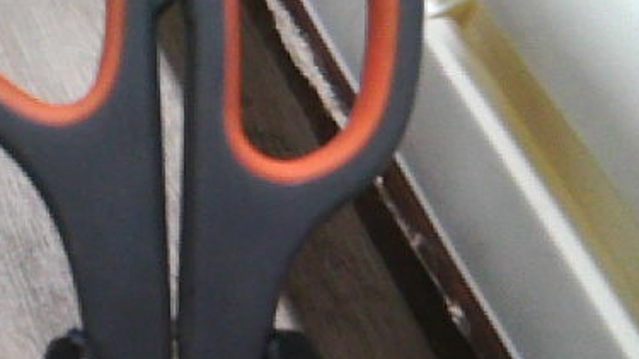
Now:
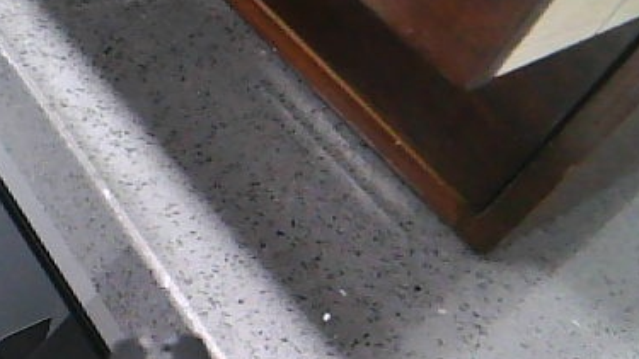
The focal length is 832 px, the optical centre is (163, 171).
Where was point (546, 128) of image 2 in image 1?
out of view
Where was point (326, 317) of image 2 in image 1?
out of view
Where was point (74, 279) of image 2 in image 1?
out of view
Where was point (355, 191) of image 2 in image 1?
out of view
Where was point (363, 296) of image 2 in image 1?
out of view
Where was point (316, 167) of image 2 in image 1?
out of view
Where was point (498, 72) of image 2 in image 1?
out of view
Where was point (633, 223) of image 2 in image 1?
out of view
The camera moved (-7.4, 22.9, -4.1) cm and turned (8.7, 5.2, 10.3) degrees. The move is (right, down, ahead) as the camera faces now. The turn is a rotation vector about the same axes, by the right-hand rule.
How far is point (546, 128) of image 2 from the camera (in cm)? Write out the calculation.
Same point in image 1: out of view, so can't triangulate
Depth ≈ 29.4 cm
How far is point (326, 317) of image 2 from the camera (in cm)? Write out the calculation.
Same point in image 1: out of view, so can't triangulate
Depth ≈ 28.4 cm
